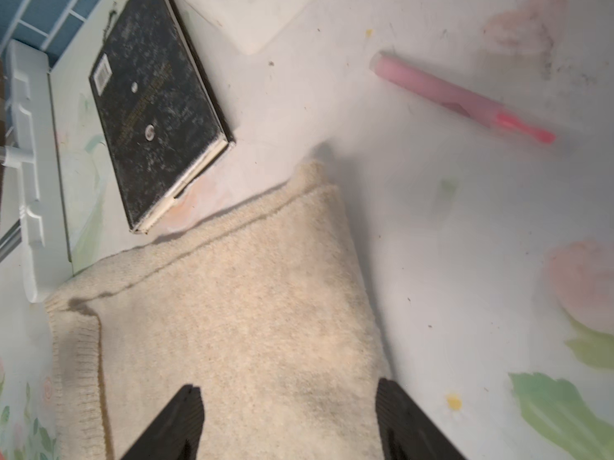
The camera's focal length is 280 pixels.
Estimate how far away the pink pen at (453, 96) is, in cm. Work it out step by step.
True size: about 11.2 cm
Edge pixels: (372, 59), (552, 142)
Size in pixels = sqrt((552 - 372)^2 + (142 - 59)^2) = 198 px
Distance from the camera = focal length * true size / size in pixels = 280 * 11.2 / 198 = 15.8 cm
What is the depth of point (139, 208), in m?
0.291
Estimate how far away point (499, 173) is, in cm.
15.3
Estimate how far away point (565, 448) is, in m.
0.134
